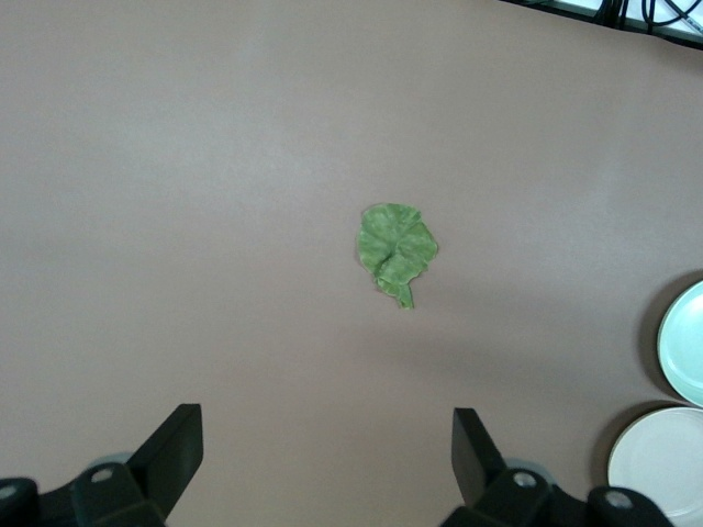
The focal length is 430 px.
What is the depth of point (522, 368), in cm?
62.0
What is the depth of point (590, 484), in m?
0.636
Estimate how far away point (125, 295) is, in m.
0.616
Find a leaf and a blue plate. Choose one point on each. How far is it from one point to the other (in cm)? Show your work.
Leaf: at (397, 246), depth ≈ 59.9 cm
Blue plate: at (682, 324), depth ≈ 60.2 cm
Offset across the image ≈ 42.4 cm
Depth offset = 60.2 − 59.9 = 0.3 cm
Straight-line distance = √(offset across the image² + depth offset²) = √(42.4² + 0.3²) = 42.4 cm
